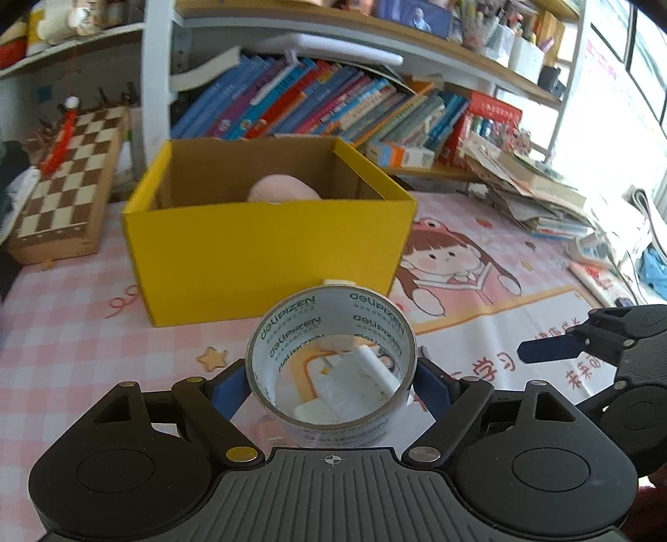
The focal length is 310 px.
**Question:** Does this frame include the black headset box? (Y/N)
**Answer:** N

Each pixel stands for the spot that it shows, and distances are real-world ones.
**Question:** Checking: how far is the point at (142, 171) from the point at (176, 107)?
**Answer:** 13.3 centimeters

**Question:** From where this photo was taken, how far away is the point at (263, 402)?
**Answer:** 11.8 centimeters

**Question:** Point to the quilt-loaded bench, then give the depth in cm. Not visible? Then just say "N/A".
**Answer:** N/A

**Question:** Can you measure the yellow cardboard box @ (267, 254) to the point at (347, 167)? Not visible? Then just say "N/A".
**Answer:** 19.7 centimeters

